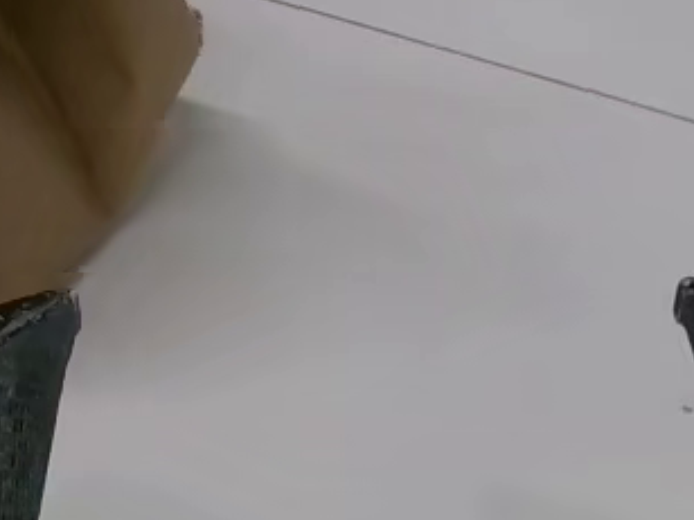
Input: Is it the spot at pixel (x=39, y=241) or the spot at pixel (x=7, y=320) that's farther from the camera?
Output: The spot at pixel (x=39, y=241).
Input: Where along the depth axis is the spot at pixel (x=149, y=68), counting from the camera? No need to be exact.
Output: 0.20 m.
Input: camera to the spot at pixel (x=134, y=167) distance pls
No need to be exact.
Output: 0.21 m.
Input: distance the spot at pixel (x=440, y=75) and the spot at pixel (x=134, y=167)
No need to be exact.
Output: 0.11 m.
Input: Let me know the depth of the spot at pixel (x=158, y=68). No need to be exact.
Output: 0.20 m.
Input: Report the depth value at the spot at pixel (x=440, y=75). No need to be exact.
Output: 0.28 m.
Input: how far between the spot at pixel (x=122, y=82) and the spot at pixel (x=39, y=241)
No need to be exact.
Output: 0.04 m.
